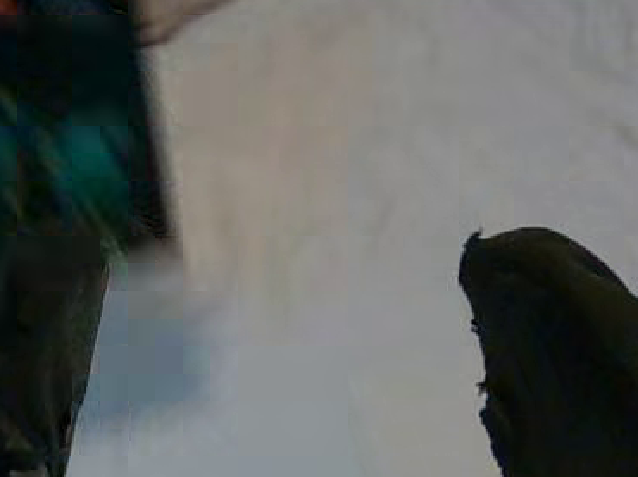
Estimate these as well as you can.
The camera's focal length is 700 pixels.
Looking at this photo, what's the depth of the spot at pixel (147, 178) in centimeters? 28 centimeters
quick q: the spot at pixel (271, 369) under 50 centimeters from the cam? yes
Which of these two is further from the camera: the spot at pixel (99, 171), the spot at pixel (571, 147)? the spot at pixel (571, 147)
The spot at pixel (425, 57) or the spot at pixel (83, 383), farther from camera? the spot at pixel (425, 57)
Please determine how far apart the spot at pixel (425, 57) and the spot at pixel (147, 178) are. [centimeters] 44 centimeters
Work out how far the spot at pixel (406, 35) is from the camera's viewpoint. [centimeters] 71 centimeters
